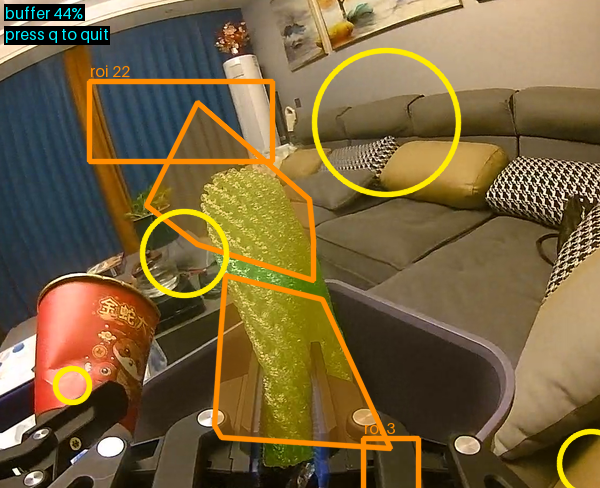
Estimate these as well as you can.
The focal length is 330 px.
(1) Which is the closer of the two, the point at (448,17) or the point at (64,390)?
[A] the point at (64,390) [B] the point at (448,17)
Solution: A
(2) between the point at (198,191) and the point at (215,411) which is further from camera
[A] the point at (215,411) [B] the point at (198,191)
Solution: B
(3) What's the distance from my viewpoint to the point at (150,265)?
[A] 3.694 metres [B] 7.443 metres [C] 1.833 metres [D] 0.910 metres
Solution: D
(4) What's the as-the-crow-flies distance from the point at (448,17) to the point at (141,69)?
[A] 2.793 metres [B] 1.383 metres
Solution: A
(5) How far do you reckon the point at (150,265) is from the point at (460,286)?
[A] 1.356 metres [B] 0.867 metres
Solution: B
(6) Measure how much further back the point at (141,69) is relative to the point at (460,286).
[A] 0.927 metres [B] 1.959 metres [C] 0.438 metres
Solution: B
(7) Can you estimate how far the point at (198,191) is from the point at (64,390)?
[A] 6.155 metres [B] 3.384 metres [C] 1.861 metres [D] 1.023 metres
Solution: B
